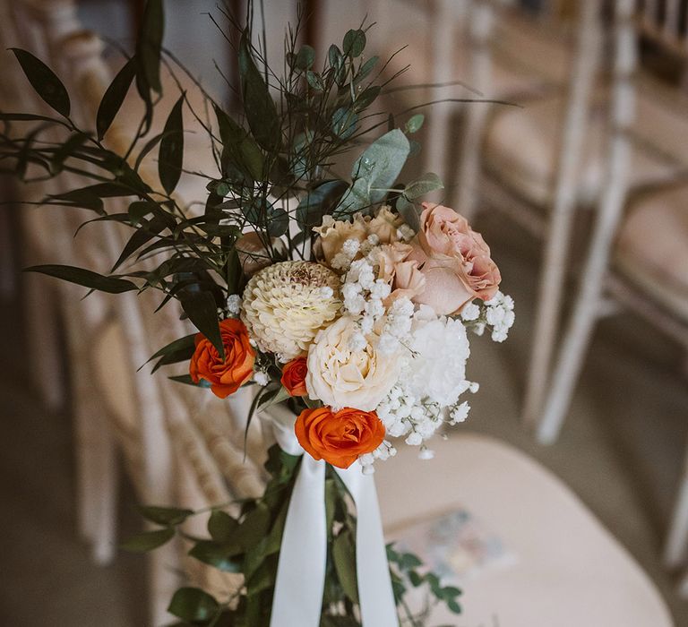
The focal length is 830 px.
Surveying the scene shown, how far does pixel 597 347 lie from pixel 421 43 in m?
1.00

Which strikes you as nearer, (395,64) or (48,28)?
(48,28)

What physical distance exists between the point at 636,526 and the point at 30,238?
4.58 feet

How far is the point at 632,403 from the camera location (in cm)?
211

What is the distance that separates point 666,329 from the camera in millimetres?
1630

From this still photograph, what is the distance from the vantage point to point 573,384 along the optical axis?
85.3 inches

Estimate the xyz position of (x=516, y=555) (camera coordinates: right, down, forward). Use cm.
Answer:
(22, 31, 106)

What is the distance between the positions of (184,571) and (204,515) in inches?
6.5

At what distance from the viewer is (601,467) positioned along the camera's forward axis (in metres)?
1.92

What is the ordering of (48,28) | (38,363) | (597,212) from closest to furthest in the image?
(48,28) < (597,212) < (38,363)

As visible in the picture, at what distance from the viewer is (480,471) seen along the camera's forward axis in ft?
3.85

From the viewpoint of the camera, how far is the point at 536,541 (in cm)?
108

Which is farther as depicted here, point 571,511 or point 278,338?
point 571,511

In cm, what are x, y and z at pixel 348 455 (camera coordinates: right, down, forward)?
(0, 9, 55)

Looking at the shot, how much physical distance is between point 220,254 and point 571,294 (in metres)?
2.05

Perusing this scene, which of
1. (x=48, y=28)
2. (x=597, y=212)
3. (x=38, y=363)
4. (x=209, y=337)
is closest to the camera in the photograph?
(x=209, y=337)

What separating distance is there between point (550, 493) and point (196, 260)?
72cm

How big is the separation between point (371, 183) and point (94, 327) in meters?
0.93

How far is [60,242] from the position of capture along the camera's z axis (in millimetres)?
1474

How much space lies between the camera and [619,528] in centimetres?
177

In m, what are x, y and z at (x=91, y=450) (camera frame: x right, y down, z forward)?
(-0.49, 0.27, 1.60)

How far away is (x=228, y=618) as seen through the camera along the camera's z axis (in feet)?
2.74

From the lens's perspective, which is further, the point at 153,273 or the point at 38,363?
the point at 38,363
